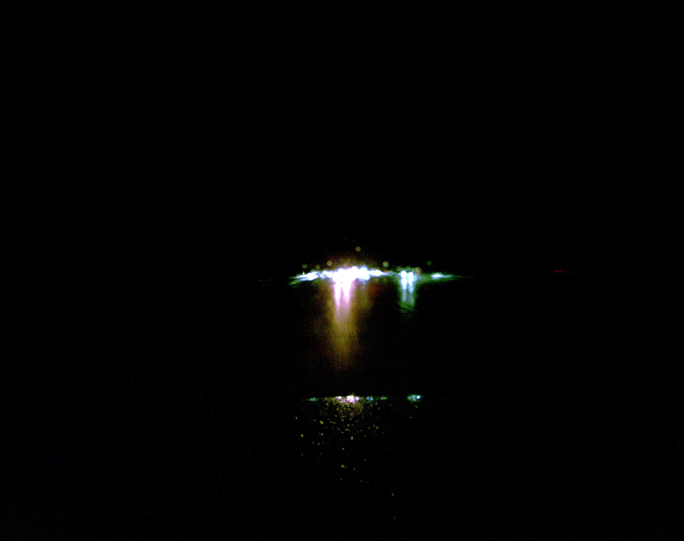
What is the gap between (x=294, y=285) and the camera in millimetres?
29720

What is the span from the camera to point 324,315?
30.3 ft

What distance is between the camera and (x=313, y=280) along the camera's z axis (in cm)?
3942

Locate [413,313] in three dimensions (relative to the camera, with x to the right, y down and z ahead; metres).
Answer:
(2.65, 1.50, 9.04)

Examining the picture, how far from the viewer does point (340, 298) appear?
49.1 feet

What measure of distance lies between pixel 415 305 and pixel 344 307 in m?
3.20

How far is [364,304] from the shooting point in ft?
38.9

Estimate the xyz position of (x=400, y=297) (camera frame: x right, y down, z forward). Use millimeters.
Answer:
(3403, 1426, 14378)

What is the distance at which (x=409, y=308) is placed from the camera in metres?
10.1

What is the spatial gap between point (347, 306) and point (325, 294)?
6579 mm

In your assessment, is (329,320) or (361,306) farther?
(361,306)

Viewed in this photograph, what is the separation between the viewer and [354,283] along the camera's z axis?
29.7 metres

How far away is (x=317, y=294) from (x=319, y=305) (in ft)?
20.2

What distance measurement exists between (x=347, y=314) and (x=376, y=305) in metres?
2.37

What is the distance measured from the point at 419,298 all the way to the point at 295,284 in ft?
68.2

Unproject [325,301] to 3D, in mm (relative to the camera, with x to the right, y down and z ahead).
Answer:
(-1024, 1577, 13596)

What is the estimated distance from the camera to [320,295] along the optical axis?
16.4 metres

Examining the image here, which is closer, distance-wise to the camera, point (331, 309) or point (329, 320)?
point (329, 320)

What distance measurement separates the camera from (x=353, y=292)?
18.1 metres

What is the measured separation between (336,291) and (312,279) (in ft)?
66.8
